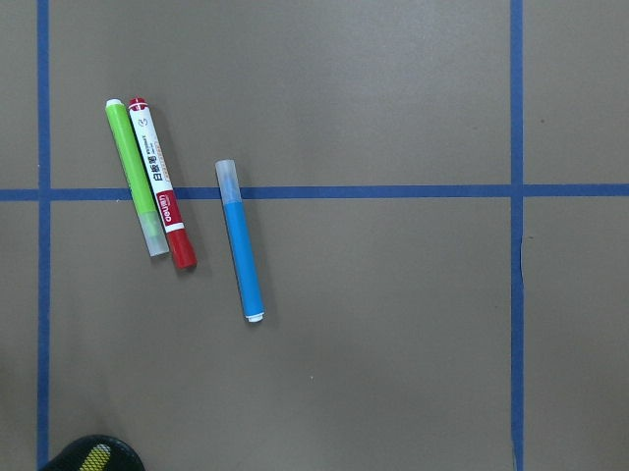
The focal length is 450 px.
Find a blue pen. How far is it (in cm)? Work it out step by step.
Location: (226, 169)
Edge pixels: (223, 160), (256, 321)
Apparent size = sqrt((256 - 223)**2 + (321 - 160)**2) = 164 px
Physical size ~ 13.3 cm
Depth = focal length * physical size / apparent size = 450 * 13.3 / 164 = 36.5 cm
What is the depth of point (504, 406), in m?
0.370
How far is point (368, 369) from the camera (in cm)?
37.4
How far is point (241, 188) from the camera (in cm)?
37.9
